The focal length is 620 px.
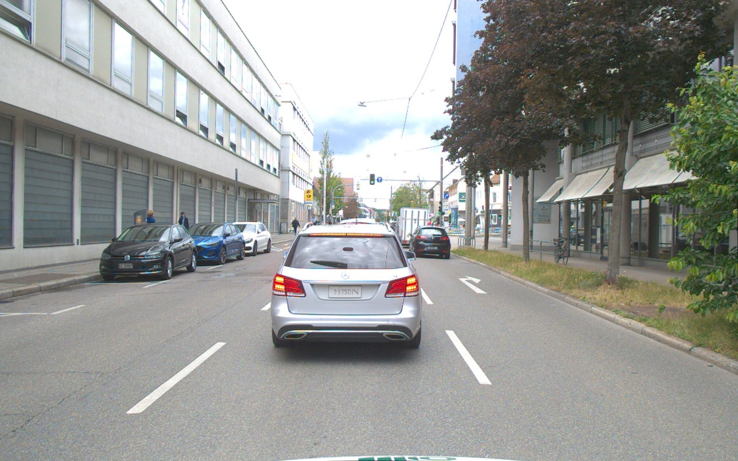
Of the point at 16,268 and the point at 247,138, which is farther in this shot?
the point at 247,138

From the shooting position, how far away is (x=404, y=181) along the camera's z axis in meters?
62.2

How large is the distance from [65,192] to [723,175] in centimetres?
1848

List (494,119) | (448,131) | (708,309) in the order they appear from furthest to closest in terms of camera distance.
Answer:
1. (448,131)
2. (494,119)
3. (708,309)

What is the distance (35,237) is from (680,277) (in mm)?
16956

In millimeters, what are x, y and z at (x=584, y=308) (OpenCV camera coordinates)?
(4109, 1522, 12154)

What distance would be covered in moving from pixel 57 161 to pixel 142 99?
5549mm

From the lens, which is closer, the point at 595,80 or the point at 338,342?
the point at 338,342

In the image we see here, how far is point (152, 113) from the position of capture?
2447 cm

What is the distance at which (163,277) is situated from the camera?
1635cm

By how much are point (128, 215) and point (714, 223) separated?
21.9 meters

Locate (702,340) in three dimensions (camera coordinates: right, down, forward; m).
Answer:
(4.36, 1.44, 8.25)

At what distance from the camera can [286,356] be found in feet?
22.6

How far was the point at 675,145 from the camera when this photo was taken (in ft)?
28.0

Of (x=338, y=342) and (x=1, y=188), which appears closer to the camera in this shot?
(x=338, y=342)

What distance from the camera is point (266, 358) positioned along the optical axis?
707 centimetres

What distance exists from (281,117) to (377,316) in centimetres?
6027

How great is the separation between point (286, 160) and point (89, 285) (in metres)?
50.1

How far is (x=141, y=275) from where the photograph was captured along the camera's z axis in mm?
15866

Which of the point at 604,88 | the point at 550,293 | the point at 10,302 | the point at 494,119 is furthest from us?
the point at 494,119

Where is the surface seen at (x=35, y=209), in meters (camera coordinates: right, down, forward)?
(-9.78, -0.48, 17.87)

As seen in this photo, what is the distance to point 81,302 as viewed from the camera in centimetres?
1220

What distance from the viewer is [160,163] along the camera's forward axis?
28.2 metres
